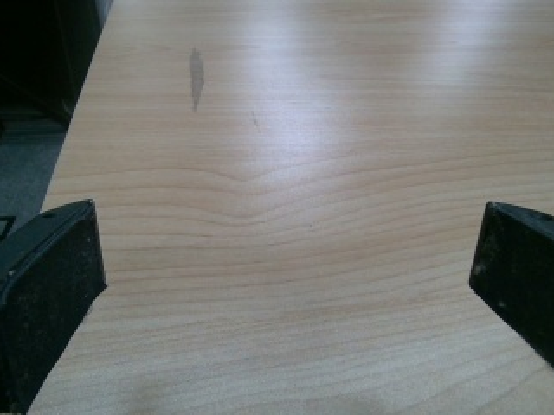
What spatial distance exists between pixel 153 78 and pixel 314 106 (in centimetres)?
12.6

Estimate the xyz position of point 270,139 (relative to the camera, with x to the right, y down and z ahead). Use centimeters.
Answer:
(-0.4, -4.4, 24.0)

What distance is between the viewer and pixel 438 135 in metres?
0.26

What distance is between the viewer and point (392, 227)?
7.68 inches

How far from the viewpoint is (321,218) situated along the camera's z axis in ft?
0.64

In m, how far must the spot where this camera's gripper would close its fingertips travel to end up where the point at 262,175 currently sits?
0.11

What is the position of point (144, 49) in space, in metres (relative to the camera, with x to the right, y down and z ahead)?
(-0.116, -0.139, 0.320)

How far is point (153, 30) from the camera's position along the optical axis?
0.35 m

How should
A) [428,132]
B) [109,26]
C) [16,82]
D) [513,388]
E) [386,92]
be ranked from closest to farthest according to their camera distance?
[513,388] → [428,132] → [386,92] → [109,26] → [16,82]

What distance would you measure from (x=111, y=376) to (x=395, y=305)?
11.7cm

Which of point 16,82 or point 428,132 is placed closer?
point 428,132

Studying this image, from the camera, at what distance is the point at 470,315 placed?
0.16 meters

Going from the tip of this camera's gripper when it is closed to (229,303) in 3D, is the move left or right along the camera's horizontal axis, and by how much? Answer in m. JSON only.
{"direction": "left", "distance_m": 0.021}

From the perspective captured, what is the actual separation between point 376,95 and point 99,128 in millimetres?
198

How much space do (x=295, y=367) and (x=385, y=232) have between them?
84 mm

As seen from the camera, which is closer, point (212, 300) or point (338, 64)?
point (212, 300)

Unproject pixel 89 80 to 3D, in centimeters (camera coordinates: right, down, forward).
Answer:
(-14.5, -9.8, 27.8)

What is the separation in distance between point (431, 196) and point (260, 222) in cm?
9.7

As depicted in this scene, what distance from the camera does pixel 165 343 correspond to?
0.470 ft

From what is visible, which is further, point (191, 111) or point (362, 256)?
point (191, 111)

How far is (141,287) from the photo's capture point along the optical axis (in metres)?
0.16

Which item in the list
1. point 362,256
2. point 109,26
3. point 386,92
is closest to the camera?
point 362,256

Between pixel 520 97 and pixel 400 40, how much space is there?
11.8cm

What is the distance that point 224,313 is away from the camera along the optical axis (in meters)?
0.15

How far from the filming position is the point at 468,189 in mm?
219

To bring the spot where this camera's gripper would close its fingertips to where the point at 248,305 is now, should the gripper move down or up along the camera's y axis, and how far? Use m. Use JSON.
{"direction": "down", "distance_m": 0.039}

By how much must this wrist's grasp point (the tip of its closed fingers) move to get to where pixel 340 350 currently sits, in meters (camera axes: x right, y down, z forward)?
(0.023, 0.053, 0.036)
